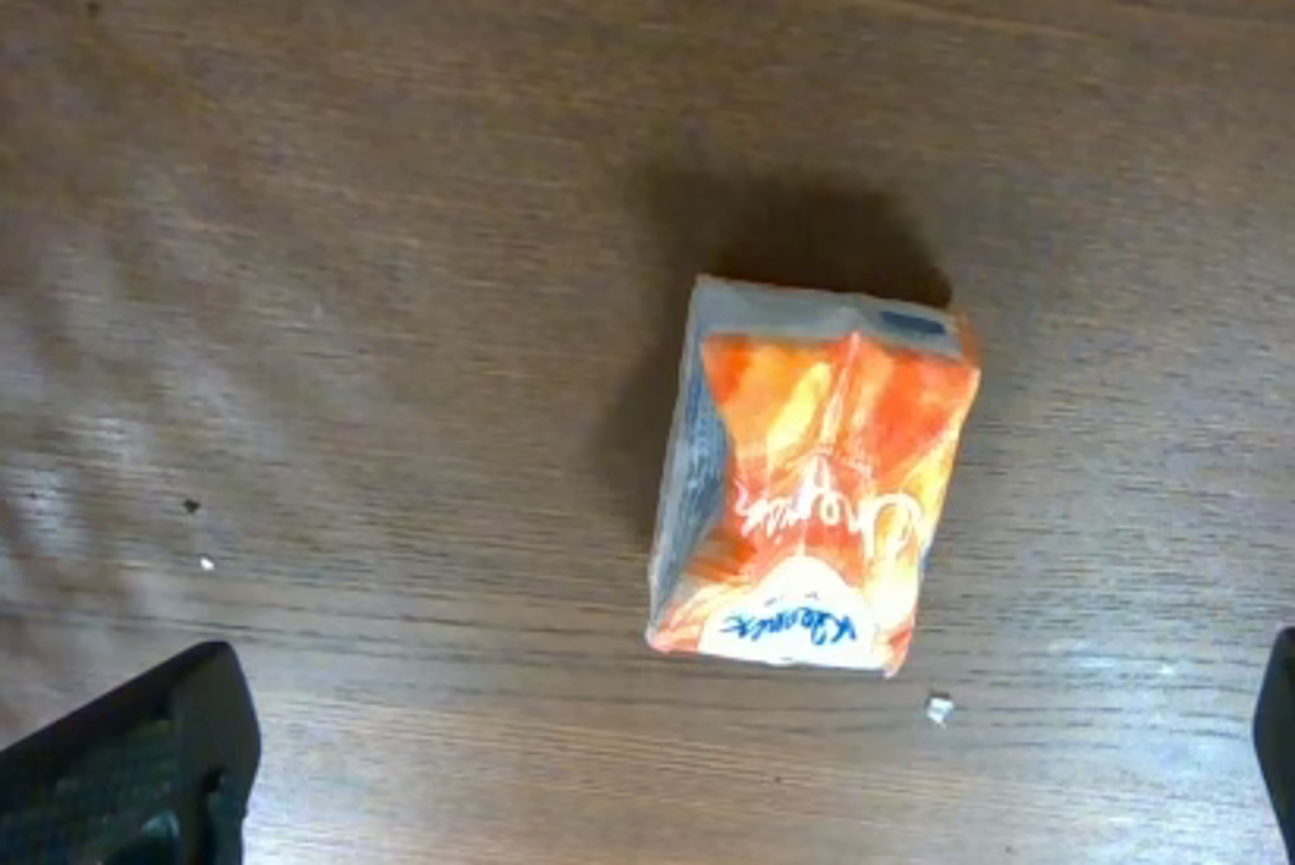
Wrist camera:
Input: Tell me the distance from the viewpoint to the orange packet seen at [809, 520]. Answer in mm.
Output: The camera is 186mm from the orange packet seen at [809, 520].
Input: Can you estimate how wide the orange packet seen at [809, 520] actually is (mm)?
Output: Just about 53mm.
